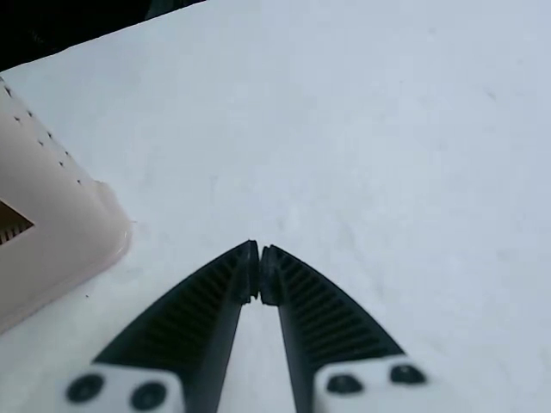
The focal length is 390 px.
Operator: i need the depth for the surface at (340, 282)
Give it in mm. A rough figure will do. Number only.
Robot: 220
Operator: Need depth of the surface at (23, 373) from the camera. Give it in mm. A rough figure will do. Number only.
Robot: 222
Operator: What depth would a depth sensor at the camera report for the surface at (140, 355) in mm? A rough figure will do. Number only.
Robot: 83
Operator: Which is the far one, the surface at (90, 278) or the surface at (212, 70)?
Robot: surface at (212, 70)
